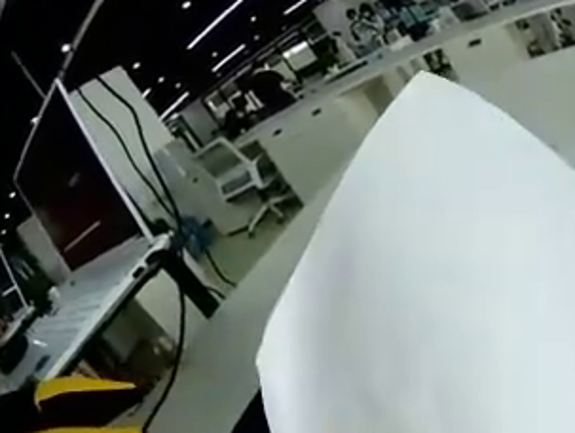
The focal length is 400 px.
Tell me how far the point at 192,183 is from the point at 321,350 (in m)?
3.60

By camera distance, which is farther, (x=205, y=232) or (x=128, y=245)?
(x=205, y=232)

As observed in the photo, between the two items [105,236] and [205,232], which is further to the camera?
[205,232]

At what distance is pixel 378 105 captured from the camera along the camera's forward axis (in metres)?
3.00

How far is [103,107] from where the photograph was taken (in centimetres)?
413.4

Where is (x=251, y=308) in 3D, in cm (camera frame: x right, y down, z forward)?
(-4.5, 11.4, 48.9)

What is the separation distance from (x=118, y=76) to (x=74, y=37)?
3.792 ft

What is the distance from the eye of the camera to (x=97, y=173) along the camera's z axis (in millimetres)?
443

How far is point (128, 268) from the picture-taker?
437 millimetres

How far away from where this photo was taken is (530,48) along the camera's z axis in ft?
11.08

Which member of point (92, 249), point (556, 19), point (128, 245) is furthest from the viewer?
point (556, 19)

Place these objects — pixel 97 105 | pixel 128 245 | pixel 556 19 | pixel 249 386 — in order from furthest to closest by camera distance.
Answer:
1. pixel 97 105
2. pixel 556 19
3. pixel 128 245
4. pixel 249 386

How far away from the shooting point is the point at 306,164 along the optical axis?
9.154 feet

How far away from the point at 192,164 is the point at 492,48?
8.528 feet

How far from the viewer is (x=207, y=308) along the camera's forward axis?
0.66 metres

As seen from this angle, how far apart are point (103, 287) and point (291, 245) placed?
27.9 centimetres

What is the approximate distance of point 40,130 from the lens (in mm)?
474

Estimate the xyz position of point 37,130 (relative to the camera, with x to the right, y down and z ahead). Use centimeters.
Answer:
(-34.8, -13.8, 48.0)

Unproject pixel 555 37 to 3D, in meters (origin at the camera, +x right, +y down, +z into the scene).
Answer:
(2.699, -2.002, 3.166)

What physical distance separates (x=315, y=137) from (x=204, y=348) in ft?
7.44

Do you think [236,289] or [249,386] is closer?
[249,386]

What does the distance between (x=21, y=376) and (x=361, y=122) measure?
2513 mm

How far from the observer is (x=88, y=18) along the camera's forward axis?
3.06m
